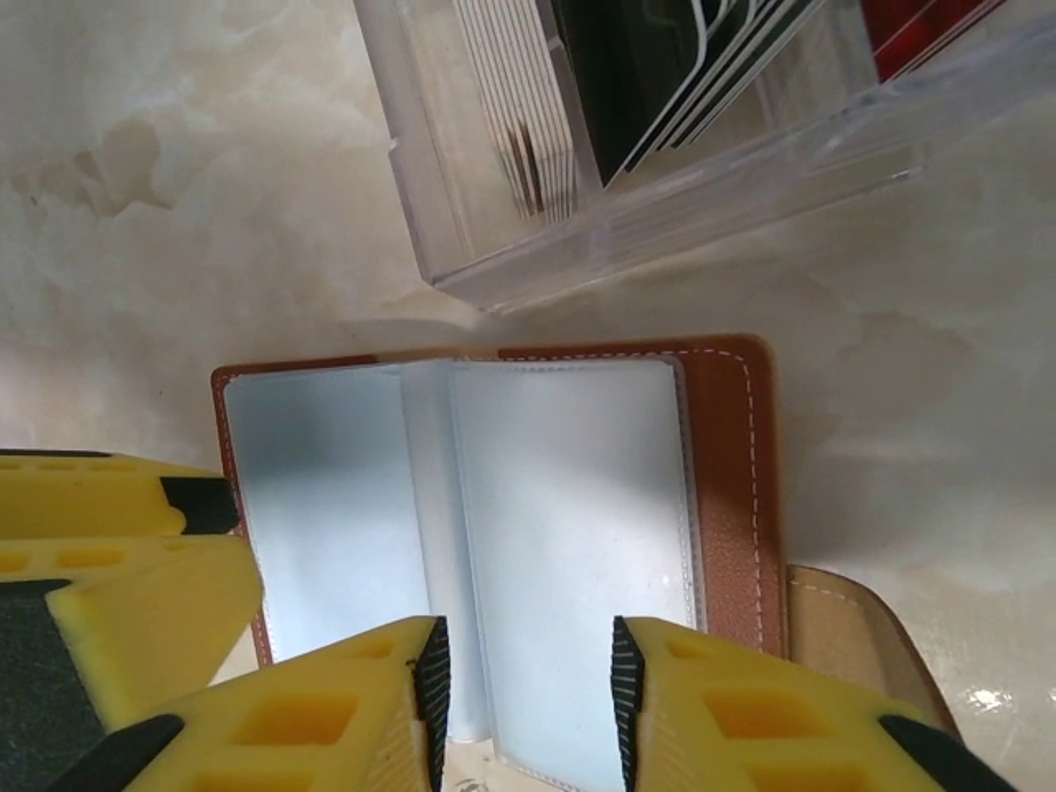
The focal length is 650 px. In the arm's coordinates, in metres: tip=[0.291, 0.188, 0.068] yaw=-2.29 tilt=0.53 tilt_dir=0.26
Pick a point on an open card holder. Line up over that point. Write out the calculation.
Open card holder: pixel (730, 497)
Going straight down, the gripper lands at: (610, 561)
Gap right in the image ~ 0.022 m
Gap up in the image ~ 0.016 m
Image right, in the arm's axes = (cos(yaw), sin(yaw)) = (cos(-2.29), sin(-2.29)) = (-0.659, -0.752)
Image up, in the arm's axes = (-sin(yaw), cos(yaw)) = (0.752, -0.659)
Move = gap right * image right + gap up * image up = 0.022 * (-0.659, -0.752) + 0.016 * (0.752, -0.659) = (-0.002, -0.027) m
New position = tip + move = (0.291, 0.188) + (-0.002, -0.027) = (0.289, 0.161) m
Length of the move = sqrt((-0.002)**2 + (-0.027)**2) = 0.027 m
Lined up before the move (within 0.02 m)? 0.027 >= 0.02, so no
